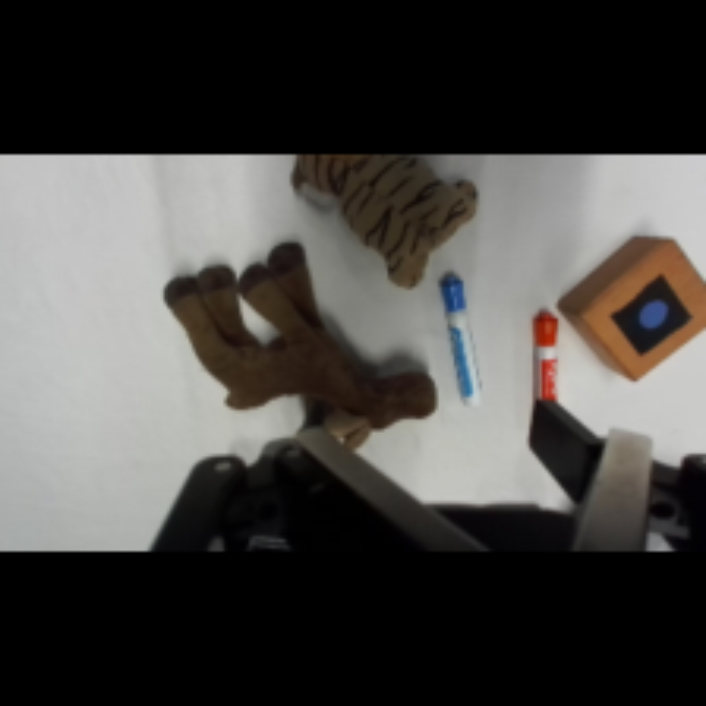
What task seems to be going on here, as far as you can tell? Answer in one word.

Grasping

I'd like to know which is nearer the camera: the flat square wooden block at pixel (644, 307) or the surface at (524, 458). Reply in plain English.

Going with the flat square wooden block at pixel (644, 307).

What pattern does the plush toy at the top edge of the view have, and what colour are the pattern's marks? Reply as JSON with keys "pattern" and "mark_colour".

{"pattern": "stripes", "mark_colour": "black"}

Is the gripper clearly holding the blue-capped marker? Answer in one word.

No

Compute the depth of the surface at (206, 247) in camera coordinates. Reply in plain English.

Approximately 0.324 meters.

How far are the surface at (190, 200) and the flat square wooden block at pixel (644, 307) from each other? Reply in plain English.

That's roughly 0.375 meters.

